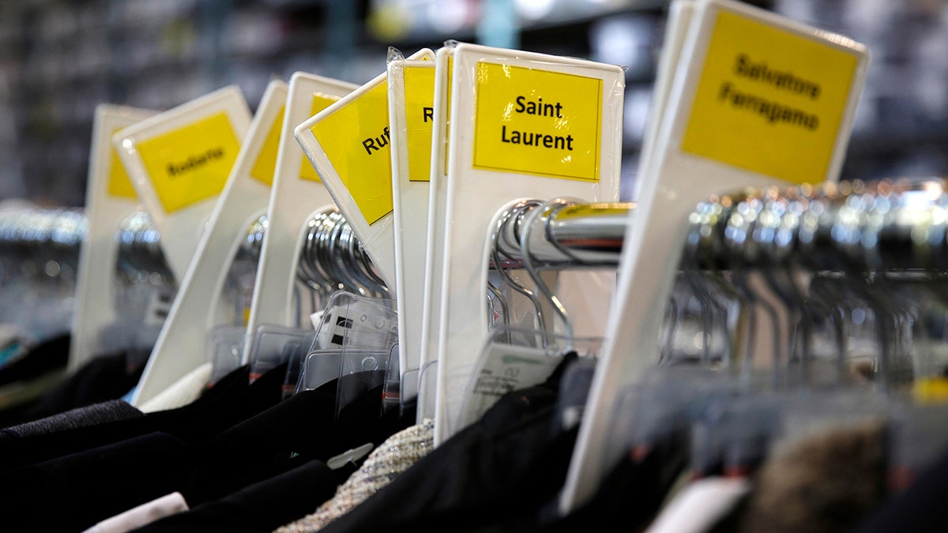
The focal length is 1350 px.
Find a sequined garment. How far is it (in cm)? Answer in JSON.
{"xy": [370, 475], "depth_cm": 81.3}
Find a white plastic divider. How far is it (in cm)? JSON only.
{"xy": [508, 166], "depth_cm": 87.0}
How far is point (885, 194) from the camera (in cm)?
64.5
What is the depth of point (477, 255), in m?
0.86
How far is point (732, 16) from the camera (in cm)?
68.4
